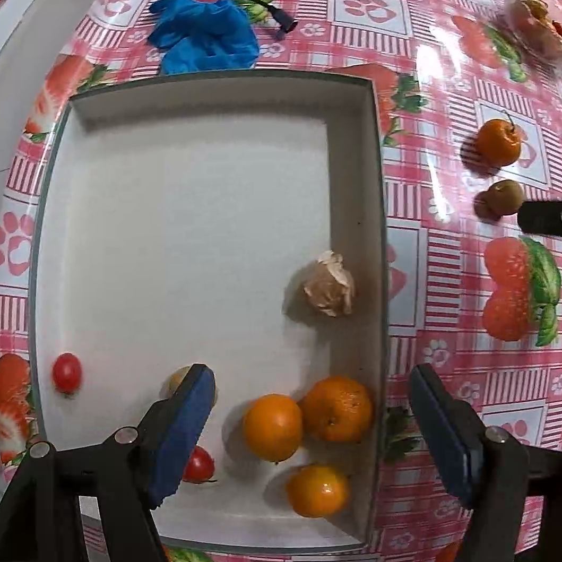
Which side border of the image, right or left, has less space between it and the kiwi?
right
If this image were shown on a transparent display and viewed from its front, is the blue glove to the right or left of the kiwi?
left
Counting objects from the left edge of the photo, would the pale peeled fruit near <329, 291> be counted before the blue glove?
no
